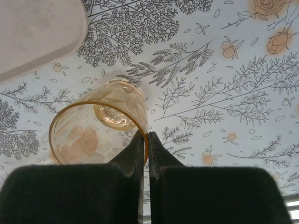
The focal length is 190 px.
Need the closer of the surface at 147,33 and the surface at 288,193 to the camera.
The surface at 147,33.
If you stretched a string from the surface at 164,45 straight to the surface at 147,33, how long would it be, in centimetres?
2.0 centimetres.
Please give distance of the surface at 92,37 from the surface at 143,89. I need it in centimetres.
7.2 centimetres.
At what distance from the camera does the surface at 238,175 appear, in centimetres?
3.4 centimetres.
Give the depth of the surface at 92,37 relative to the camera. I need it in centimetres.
18.0 centimetres.
